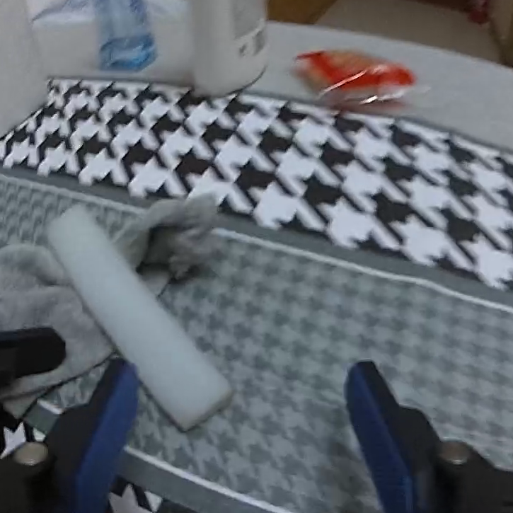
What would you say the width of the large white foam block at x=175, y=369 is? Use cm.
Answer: I'd estimate 2.2 cm.
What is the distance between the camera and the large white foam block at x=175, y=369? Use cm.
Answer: Somewhere near 13.9 cm.
